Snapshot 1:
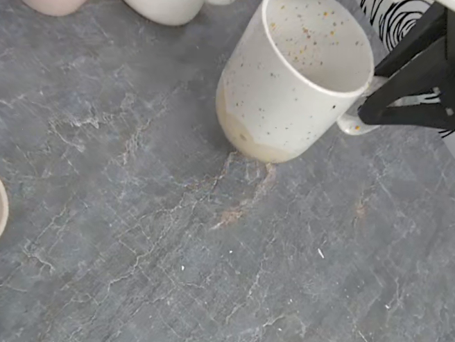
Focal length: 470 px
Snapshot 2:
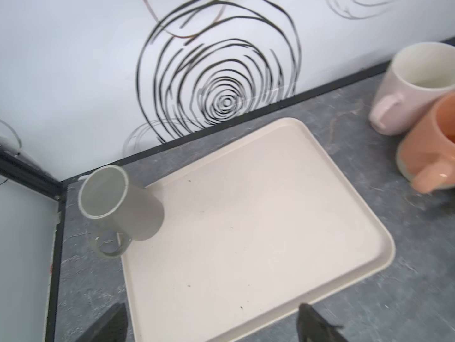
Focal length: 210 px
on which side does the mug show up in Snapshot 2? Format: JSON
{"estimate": "right"}
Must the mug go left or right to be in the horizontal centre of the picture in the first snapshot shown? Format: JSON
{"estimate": "left"}
